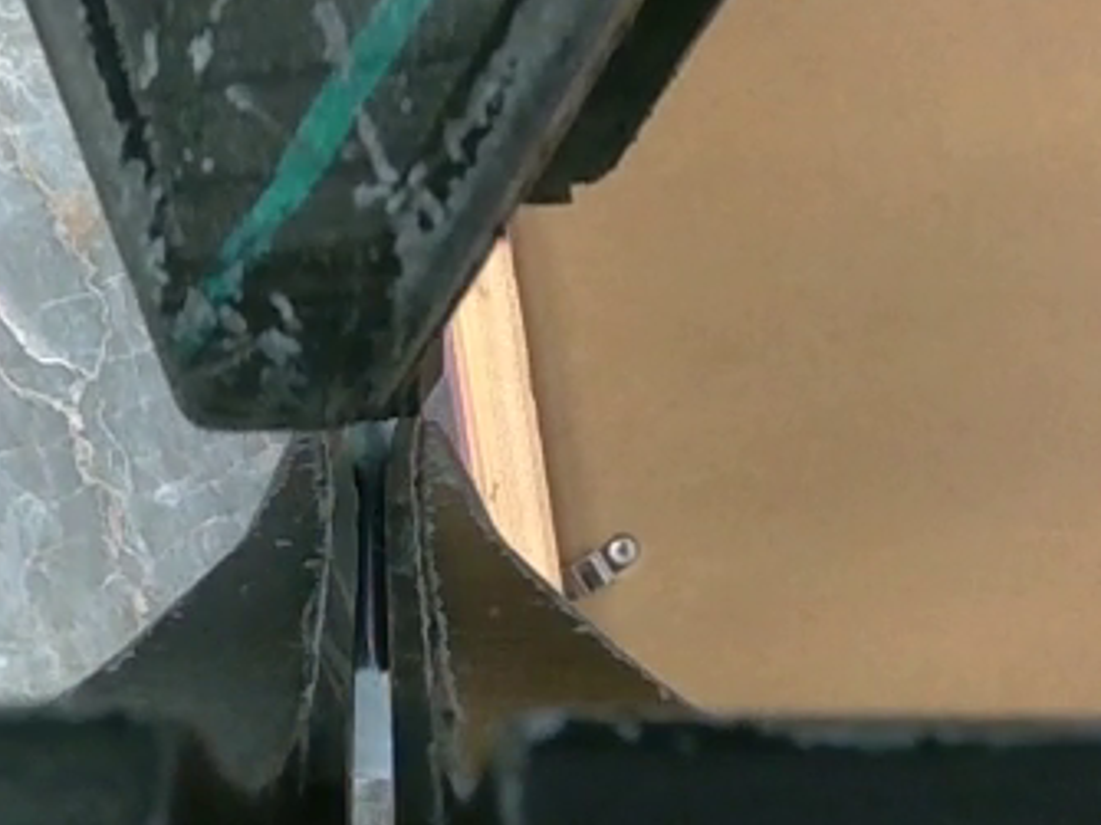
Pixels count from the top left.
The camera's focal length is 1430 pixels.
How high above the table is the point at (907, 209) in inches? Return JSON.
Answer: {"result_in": 0.0}
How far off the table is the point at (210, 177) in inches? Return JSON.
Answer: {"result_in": 9.6}
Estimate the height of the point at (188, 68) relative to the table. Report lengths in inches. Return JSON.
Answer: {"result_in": 9.7}
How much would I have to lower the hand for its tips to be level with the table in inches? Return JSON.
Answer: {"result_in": 6.7}
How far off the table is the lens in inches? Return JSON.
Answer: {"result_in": 12.6}
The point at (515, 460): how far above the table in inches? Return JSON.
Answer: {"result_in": 0.6}
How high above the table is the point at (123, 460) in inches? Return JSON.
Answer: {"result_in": 0.0}
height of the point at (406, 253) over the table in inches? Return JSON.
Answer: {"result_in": 9.7}
